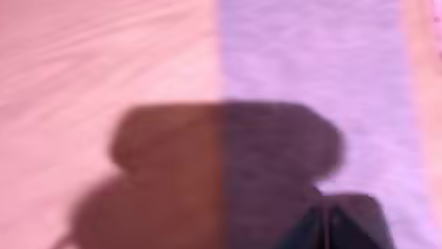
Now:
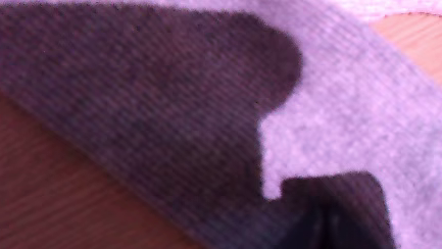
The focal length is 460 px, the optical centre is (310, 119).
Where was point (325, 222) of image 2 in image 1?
on the gripper
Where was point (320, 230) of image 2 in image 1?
on the gripper
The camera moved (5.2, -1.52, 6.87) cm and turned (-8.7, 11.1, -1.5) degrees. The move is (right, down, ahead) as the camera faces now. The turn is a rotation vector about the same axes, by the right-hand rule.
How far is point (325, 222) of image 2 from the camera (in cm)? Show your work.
Match in image 1: it moves with the camera, so can't triangulate
Depth by eye ≈ 12.0 cm
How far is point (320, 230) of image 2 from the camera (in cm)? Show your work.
Match in image 1: it moves with the camera, so can't triangulate
Depth by eye ≈ 11.5 cm
